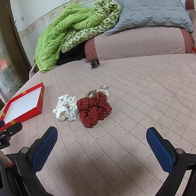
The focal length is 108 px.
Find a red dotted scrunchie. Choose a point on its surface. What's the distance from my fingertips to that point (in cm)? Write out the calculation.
Where the fingertips would meet: pixel (102, 126), depth ≈ 12.9 cm
Red dotted scrunchie: pixel (93, 109), depth ≈ 26.5 cm
Ahead = object depth − fingertip depth = 26.5 − 12.9 = 13.6 cm
Right of the fingertips ≈ -2.3 cm
Down from the fingertips ≈ -0.3 cm
Straight-line distance = √(ahead² + right² + down²) = √(13.6² + (-2.3)² + (-0.3)²) = 13.8 cm
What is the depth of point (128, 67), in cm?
49.8
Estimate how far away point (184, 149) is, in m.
0.15
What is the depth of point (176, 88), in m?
0.30
